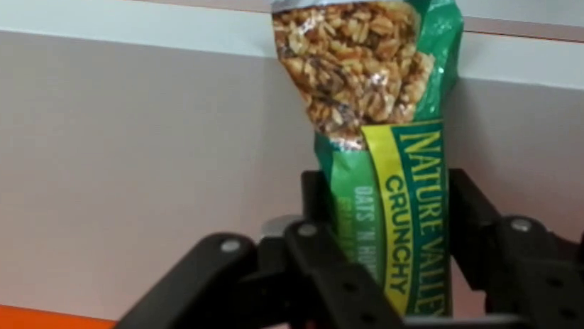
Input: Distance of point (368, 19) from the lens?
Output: Around 14.2 centimeters
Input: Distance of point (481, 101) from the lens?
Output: Around 15.5 centimeters
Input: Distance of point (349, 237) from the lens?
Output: Around 14.6 centimeters
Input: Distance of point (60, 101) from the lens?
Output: Around 17.1 centimeters
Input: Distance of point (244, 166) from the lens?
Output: Around 18.0 centimeters
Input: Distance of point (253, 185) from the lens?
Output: Around 18.5 centimeters
